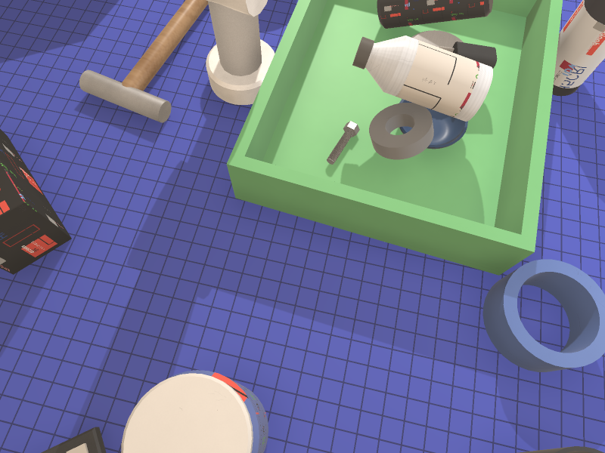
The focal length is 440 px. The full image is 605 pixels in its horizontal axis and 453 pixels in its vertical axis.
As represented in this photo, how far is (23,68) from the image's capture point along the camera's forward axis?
1.858 ft

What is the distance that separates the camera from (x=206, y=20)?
1.984 feet

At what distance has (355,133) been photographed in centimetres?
52.4

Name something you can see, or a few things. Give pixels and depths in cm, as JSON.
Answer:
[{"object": "bottle", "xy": [426, 75], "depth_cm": 44.5}, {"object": "bolt", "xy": [349, 133], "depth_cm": 52.1}]

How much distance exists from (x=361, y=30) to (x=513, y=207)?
0.319m

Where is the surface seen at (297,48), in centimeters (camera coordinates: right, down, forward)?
(-0.6, -21.2, 52.7)

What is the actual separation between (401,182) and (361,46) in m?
0.155

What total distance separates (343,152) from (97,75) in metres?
0.311

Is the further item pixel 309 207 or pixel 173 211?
pixel 173 211

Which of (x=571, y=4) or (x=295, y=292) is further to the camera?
(x=571, y=4)

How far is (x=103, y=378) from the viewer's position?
0.424 meters

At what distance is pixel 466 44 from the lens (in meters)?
0.517

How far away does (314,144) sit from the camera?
52.8 cm

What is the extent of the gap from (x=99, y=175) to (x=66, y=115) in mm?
98

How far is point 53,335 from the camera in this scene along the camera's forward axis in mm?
439

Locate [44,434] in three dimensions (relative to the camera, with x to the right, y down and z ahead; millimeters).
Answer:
(-236, 191, 404)

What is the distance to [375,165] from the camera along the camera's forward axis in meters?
0.519
